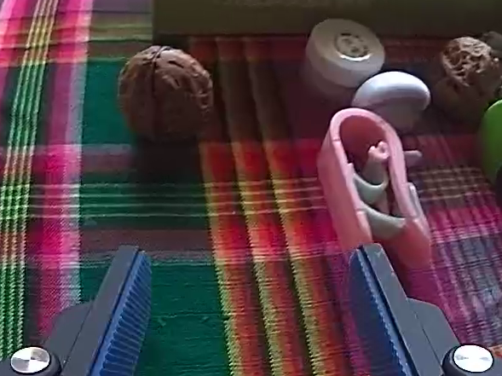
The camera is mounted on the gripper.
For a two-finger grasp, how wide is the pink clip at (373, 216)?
2.4 cm
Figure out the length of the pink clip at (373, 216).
4.4 cm
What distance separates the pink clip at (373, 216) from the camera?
13.9 cm
